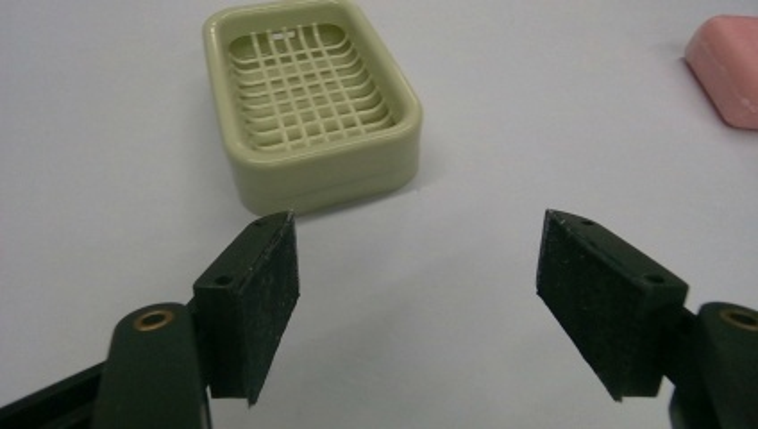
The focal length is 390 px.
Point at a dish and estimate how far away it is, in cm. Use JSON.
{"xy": [313, 102], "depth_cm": 19.1}
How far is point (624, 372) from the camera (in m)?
0.07
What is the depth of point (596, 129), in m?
0.21
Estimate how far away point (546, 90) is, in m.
0.23
